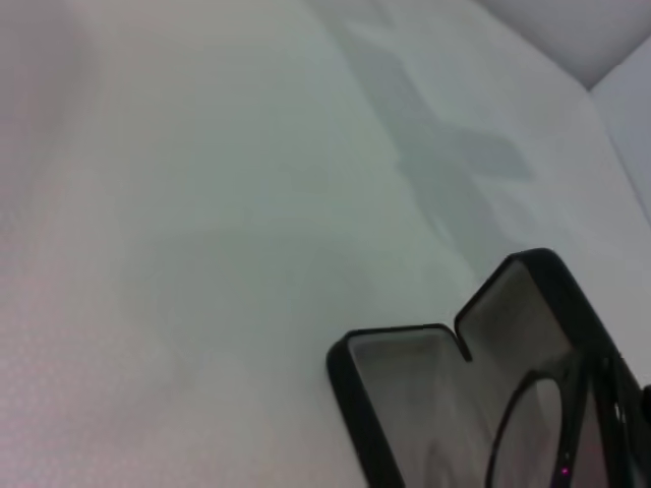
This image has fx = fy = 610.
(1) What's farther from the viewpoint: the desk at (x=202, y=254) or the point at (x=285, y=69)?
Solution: The point at (x=285, y=69)
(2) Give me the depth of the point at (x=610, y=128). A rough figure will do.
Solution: About 25 inches
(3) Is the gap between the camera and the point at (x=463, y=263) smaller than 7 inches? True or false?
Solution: False
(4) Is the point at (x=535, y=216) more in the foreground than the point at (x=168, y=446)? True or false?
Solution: False
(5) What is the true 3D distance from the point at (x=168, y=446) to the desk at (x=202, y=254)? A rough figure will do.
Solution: About 3 inches
